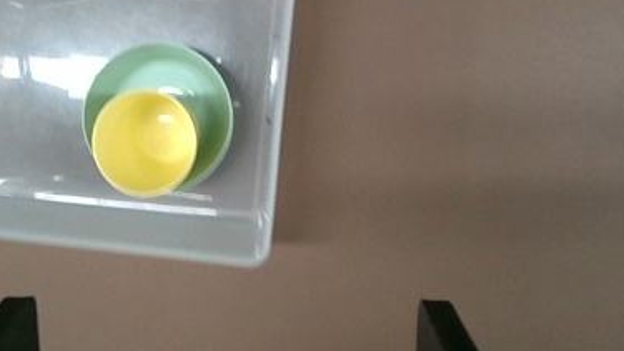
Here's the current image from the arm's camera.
Question: Determine whether the yellow cup at (142, 130) is narrower than 1.4 in. True or false?
Answer: False.

